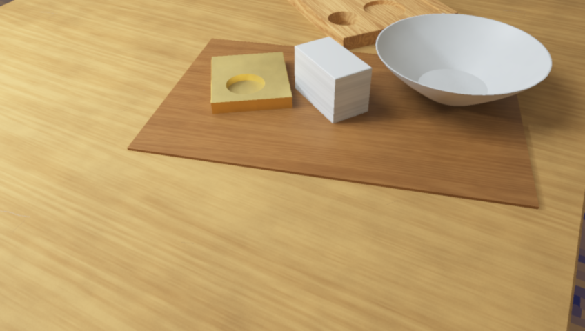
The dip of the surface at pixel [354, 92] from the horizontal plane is 90 degrees.
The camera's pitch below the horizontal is 41 degrees.
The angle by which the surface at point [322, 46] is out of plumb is 90 degrees.
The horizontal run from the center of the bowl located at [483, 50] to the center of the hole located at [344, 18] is 6.6 in.
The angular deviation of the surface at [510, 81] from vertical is 50 degrees.
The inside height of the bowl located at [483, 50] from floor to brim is 1.6 in.
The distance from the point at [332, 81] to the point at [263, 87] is 3.5 in.
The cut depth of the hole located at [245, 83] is 0.3 in.
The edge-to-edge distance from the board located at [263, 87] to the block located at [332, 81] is 0.3 in.
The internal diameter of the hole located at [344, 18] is 1.5 in.
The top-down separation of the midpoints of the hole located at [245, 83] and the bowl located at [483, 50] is 8.1 in.
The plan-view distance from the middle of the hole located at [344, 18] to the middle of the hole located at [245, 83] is 7.0 in.
